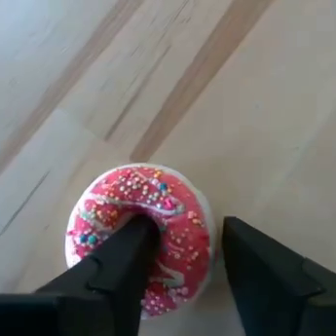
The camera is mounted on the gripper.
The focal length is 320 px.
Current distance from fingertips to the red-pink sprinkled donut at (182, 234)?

roughly 1.2 centimeters

